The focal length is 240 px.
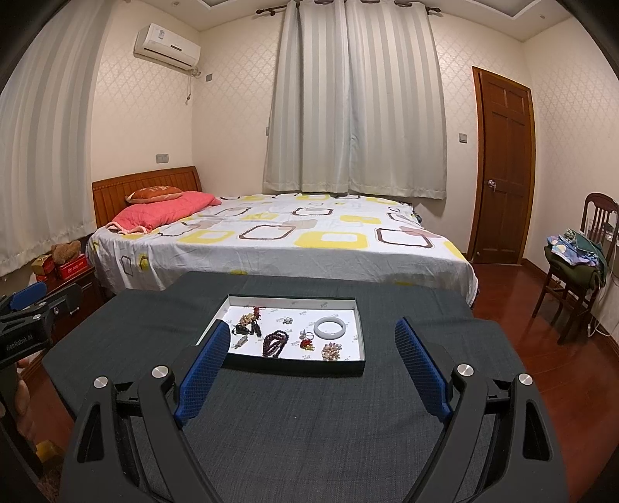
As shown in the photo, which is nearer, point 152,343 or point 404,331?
point 404,331

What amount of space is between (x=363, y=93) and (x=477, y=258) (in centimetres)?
194.7

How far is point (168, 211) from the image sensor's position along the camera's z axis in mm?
1352

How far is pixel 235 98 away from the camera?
6.261ft

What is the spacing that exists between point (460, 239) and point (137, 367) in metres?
2.528

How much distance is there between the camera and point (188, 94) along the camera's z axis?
72.66 inches

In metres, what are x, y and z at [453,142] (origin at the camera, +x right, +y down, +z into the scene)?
(1.294, -1.072, 1.705)

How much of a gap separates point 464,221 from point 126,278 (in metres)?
2.717

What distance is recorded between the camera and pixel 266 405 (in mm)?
325

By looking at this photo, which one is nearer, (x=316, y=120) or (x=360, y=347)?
(x=360, y=347)

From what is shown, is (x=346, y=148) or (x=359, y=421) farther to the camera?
(x=346, y=148)

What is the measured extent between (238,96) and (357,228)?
1.986 metres

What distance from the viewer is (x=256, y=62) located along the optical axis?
1.727 metres

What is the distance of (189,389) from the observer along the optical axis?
66mm

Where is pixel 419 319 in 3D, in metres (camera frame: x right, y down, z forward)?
(0.258, 0.143, 0.522)

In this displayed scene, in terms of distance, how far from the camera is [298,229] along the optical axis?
1020 mm

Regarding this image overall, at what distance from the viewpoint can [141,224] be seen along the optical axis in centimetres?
115.9
